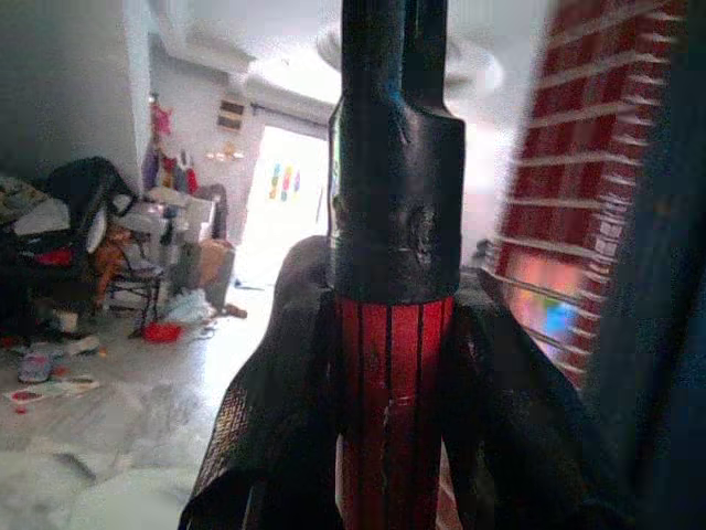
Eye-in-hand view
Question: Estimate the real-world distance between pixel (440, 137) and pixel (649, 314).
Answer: Around 508mm.

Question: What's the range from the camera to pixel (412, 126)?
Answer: Around 64mm.

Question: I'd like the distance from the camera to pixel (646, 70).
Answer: Around 475mm.

